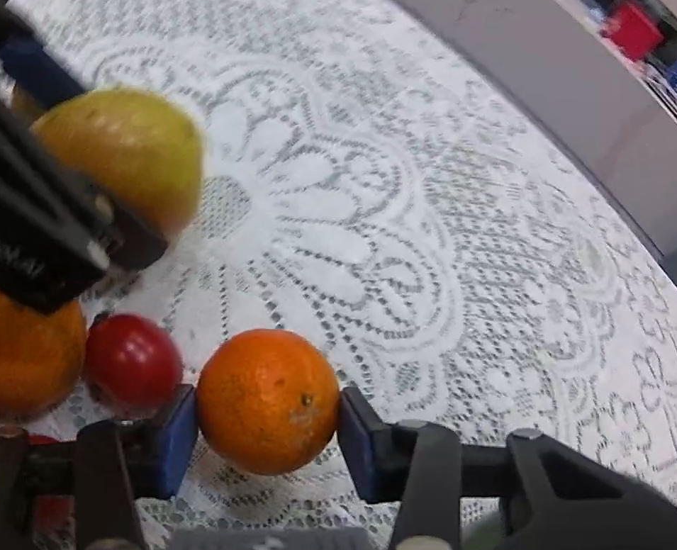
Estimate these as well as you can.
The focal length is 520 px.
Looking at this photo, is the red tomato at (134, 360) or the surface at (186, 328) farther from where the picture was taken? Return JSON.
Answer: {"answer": "surface at (186, 328)"}
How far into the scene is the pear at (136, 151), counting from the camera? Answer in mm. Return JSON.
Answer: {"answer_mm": 161}
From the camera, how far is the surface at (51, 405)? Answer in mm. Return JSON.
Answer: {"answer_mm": 145}
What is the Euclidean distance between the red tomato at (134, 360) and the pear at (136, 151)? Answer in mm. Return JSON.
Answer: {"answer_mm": 68}
